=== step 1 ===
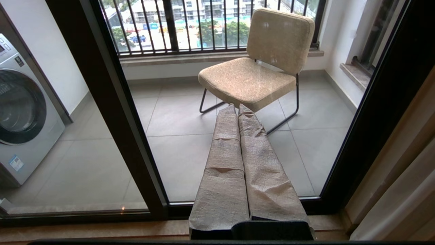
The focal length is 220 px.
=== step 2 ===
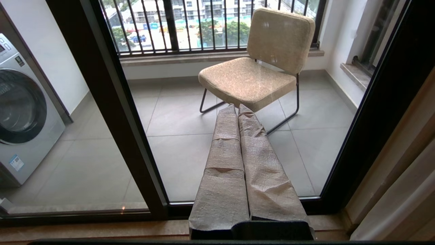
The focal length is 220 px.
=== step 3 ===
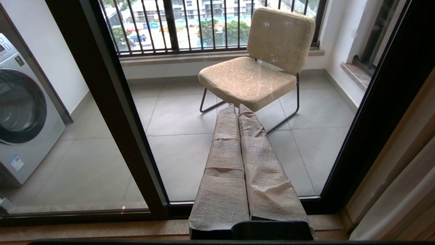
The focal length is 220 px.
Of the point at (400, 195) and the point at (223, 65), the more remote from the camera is the point at (223, 65).
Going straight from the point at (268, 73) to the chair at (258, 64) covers 0.5 ft.
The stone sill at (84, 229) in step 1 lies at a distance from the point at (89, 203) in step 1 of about 0.6 ft.
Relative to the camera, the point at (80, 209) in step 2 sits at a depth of 4.3 ft.
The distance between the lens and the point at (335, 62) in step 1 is 6.4 ft.
